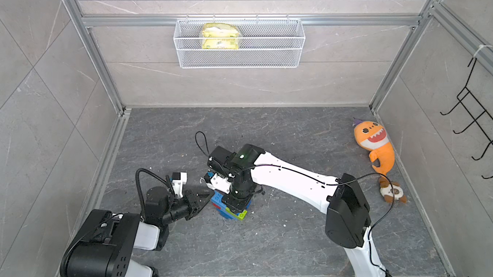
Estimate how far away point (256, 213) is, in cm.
91.1
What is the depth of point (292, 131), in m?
1.142
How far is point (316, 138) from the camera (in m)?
1.120
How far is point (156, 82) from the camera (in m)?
1.168
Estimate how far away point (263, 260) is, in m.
0.819
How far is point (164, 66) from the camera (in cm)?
110.3
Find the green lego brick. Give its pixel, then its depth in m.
(241, 216), 0.833 m
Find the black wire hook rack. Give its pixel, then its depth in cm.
(466, 97), 77.3 cm
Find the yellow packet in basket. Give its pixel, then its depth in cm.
(209, 30), 88.1 cm
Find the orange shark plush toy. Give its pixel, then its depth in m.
(372, 136), 1.019 m
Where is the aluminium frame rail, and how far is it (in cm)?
(98, 183), 102.7 cm
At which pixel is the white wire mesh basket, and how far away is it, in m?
(198, 43), 0.907 m
